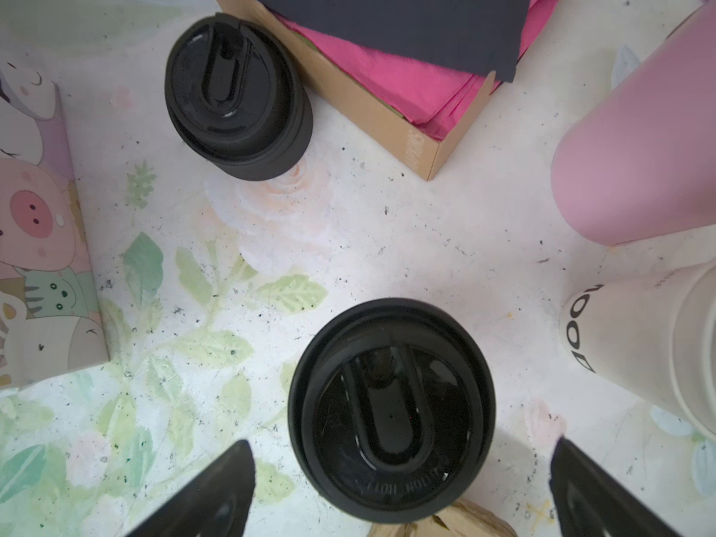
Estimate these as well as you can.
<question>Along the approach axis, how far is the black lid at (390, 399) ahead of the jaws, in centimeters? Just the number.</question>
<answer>2.2</answer>
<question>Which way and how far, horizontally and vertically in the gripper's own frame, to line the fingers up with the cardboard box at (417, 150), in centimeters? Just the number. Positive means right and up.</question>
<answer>(0.9, 7.1)</answer>
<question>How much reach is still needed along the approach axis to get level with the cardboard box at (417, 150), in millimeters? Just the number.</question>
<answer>159</answer>
